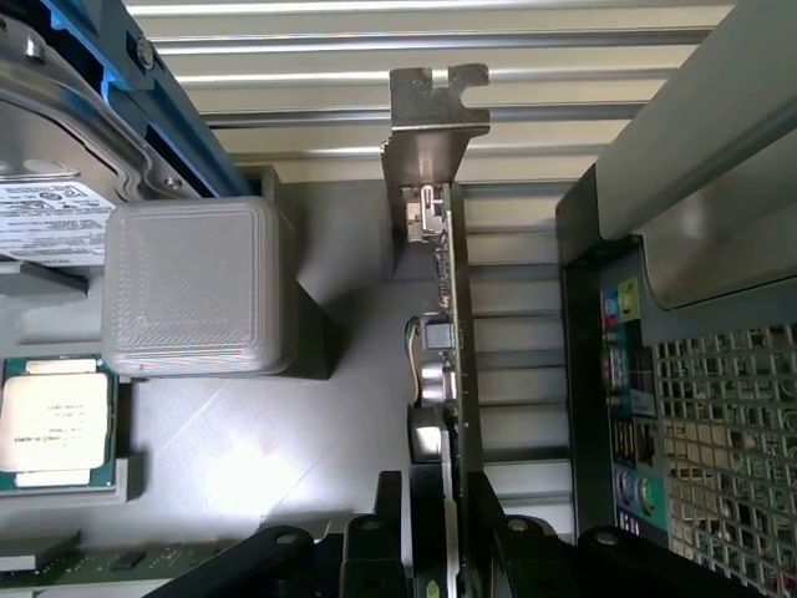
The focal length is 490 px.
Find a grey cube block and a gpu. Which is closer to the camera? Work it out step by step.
Grey cube block: at (187, 289), depth ≈ 7.5 cm
Gpu: at (457, 327), depth ≈ 13.8 cm
Comparison: 7.5 < 13.8
Closer: grey cube block
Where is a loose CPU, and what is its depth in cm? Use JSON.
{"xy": [57, 431], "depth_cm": 19.3}
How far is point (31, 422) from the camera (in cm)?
19.3
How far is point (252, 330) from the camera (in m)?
0.075
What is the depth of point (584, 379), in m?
0.202
